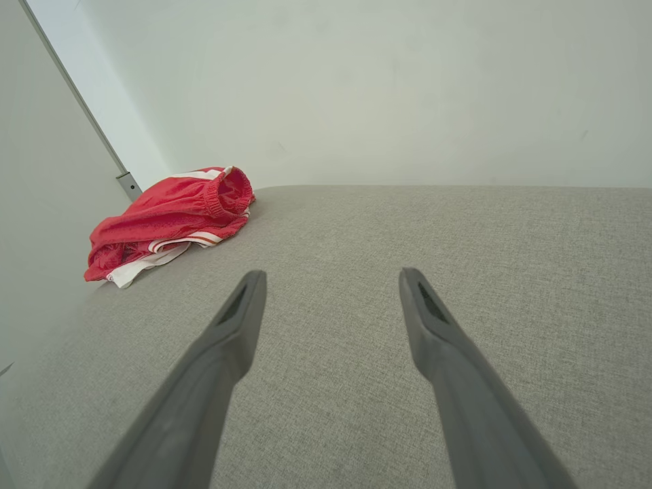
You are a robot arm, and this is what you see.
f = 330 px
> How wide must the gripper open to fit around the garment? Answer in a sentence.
The garment is roughly 0.098 meters across.
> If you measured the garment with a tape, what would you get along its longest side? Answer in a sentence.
At full length, the garment measures close to 0.256 meters.
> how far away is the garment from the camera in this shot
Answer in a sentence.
The camera is separated from the garment by 0.403 meters.
